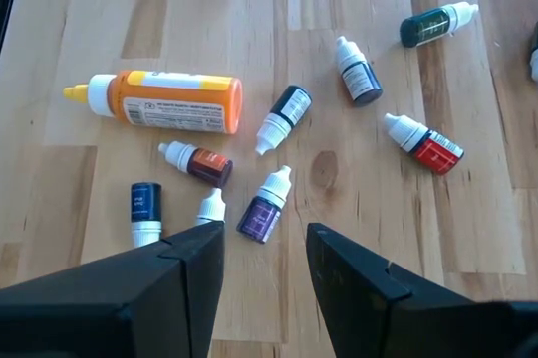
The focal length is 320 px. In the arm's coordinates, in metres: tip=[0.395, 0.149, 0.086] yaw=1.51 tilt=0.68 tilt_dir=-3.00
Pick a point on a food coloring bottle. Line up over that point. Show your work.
Food coloring bottle: at (263, 213)
Where the gripper would land: (280, 256)
Gap right in the image ≈ -0.008 m
Gap up in the image ≈ 0.023 m
Image right, in the arm's axes = (cos(yaw), sin(yaw)) = (cos(1.51), sin(1.51)) = (0.061, 0.998)
Image up, in the arm's axes = (-sin(yaw), cos(yaw)) = (-0.998, 0.061)
Move = gap right × image right + gap up × image up = -0.008 × (0.061, 0.998) + 0.023 × (-0.998, 0.061) = (-0.023, -0.007) m
Target = tip + move = (0.395, 0.149) + (-0.023, -0.007) = (0.372, 0.142) m
Distance to move = √((-0.023)² + (-0.007)²) = 0.024 m
Lined up before moving (within 0.02 m)? 0.024 ≥ 0.02, so no
